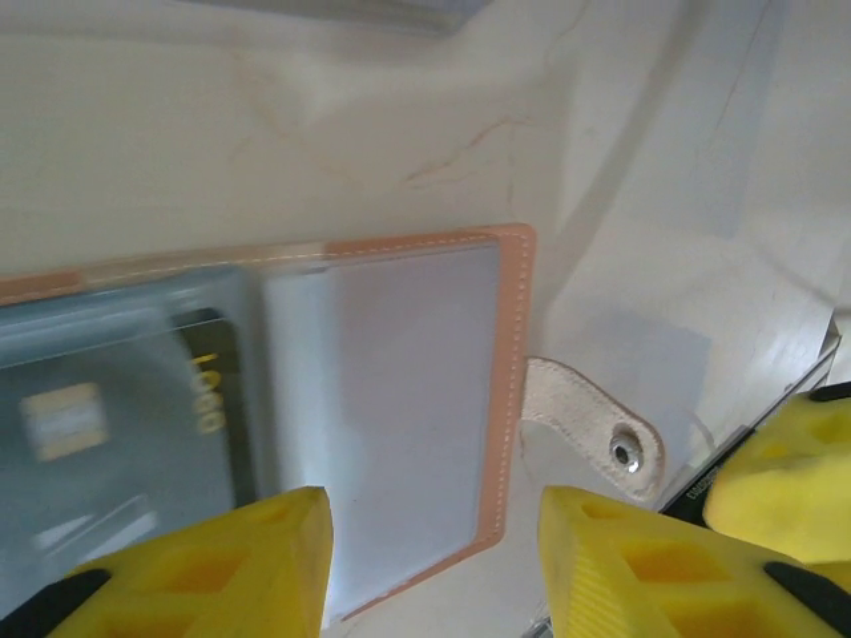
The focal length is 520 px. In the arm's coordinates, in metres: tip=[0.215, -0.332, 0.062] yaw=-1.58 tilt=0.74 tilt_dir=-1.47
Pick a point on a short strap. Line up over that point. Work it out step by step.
Short strap: at (595, 428)
Spot straight below the gripper: (335, 435)
Error right in the picture ≈ 0.065 m
Error up in the picture ≈ -0.014 m
Picture right, in the arm's axes = (cos(yaw), sin(yaw)) = (cos(-1.58), sin(-1.58)) = (-0.009, -1.000)
Picture up, in the arm's axes = (-sin(yaw), cos(yaw)) = (1.000, -0.009)
Move = error right × picture right + error up × picture up = 0.065 × (-0.009, -1.000) + (-0.014) × (1.000, -0.009) = (-0.015, -0.065) m
Target = tip + move = (0.215, -0.332) + (-0.015, -0.065) = (0.200, -0.397) m
Distance to move = √((-0.015)² + (-0.065)²) = 0.067 m
Lined up to begin with (within 0.02 m)? 0.067 ≥ 0.02, so no
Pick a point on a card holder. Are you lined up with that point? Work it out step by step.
Card holder: at (399, 386)
Spot straight below the gripper: (335, 435)
Error right in the picture ≈ 0.020 m
Error up in the picture ≈ 0.004 m
Picture right, in the arm's axes = (cos(yaw), sin(yaw)) = (cos(-1.58), sin(-1.58)) = (-0.009, -1.000)
Picture up, in the arm's axes = (-sin(yaw), cos(yaw)) = (1.000, -0.009)
Move = error right × picture right + error up × picture up = 0.020 × (-0.009, -1.000) + 0.004 × (1.000, -0.009) = (0.004, -0.020) m
Target = tip + move = (0.215, -0.332) + (0.004, -0.020) = (0.219, -0.352) m
Distance to move = √(0.004² + (-0.020)²) = 0.02040 m
Lined up (within 0.02 m)? 0.02040 ≥ 0.02, so no
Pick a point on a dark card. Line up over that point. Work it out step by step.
Dark card: at (206, 399)
Spot straight below the gripper: (335, 435)
Error right in the picture ≈ -0.026 m
Error up in the picture ≈ 0.021 m
Picture right, in the arm's axes = (cos(yaw), sin(yaw)) = (cos(-1.58), sin(-1.58)) = (-0.009, -1.000)
Picture up, in the arm's axes = (-sin(yaw), cos(yaw)) = (1.000, -0.009)
Move = error right × picture right + error up × picture up = -0.026 × (-0.009, -1.000) + 0.021 × (1.000, -0.009) = (0.021, 0.026) m
Target = tip + move = (0.215, -0.332) + (0.021, 0.026) = (0.236, -0.306) m
Distance to move = √(0.021² + 0.026²) = 0.033 m
Lined up to begin with (within 0.02 m)? 0.033 ≥ 0.02, so no
